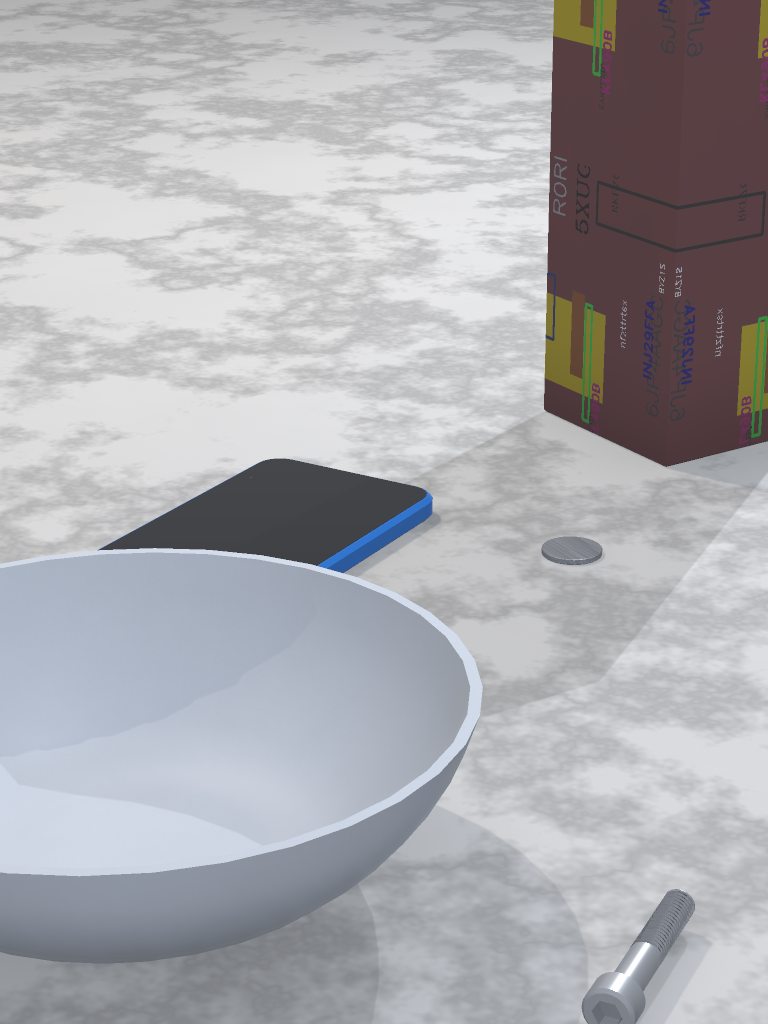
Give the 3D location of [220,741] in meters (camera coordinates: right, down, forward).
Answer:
(-0.044, 0.061, 0.615)

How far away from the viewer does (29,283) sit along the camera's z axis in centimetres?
105.2

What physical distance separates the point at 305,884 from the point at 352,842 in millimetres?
14

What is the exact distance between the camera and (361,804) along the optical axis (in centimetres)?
57.7

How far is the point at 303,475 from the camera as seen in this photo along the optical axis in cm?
80.2

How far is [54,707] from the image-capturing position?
2.029 feet

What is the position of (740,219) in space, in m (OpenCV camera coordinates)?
(0.126, -0.103, 0.812)

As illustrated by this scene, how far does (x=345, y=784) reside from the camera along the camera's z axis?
1.928 ft

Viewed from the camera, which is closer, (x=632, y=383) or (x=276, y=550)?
(x=276, y=550)

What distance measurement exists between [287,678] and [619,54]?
297mm

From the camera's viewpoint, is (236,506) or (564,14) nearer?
(236,506)

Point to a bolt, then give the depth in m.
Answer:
(638, 964), 0.515 m

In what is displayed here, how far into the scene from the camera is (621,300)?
83.2 centimetres

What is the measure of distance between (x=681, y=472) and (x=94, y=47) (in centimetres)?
87.5

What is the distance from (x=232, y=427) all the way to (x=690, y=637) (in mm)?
241

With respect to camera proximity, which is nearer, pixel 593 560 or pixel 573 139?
pixel 593 560

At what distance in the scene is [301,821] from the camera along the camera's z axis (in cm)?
58.4

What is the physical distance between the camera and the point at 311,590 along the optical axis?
619mm
